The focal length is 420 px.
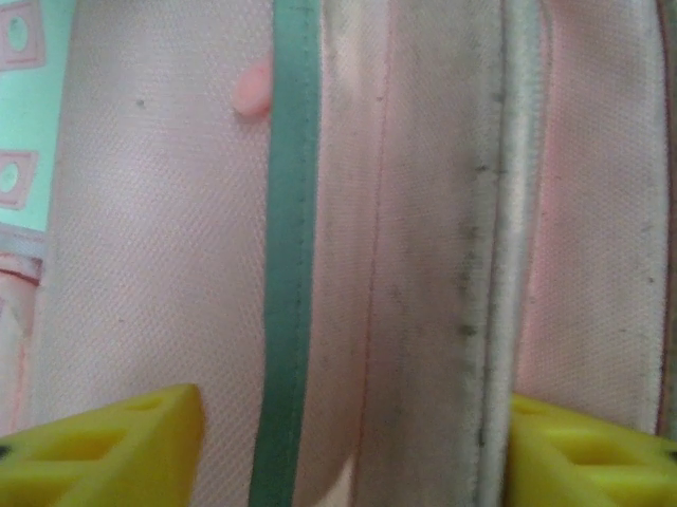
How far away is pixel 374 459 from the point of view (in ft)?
0.29

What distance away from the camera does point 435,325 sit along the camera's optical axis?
76 mm

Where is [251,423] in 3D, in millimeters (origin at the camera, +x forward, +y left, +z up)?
(100, 19, -40)

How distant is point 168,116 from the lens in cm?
11.9

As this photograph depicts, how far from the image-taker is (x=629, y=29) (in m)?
0.08

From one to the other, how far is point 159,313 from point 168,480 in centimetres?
5.1

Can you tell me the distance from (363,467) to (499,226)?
0.06m

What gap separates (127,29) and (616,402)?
0.16 meters

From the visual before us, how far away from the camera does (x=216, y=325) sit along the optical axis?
10.8cm

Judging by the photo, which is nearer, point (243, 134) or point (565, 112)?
point (565, 112)

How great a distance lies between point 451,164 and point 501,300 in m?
0.03

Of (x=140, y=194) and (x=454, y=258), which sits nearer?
(x=454, y=258)

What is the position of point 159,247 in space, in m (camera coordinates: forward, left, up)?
(0.118, 0.049, 0.003)

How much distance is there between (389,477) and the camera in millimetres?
85

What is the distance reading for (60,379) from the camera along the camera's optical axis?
13.0cm

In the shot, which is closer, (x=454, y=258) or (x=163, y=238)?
(x=454, y=258)

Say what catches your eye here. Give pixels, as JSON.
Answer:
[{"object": "green trim strip", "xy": [287, 263]}]

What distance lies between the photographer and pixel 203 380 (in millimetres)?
107
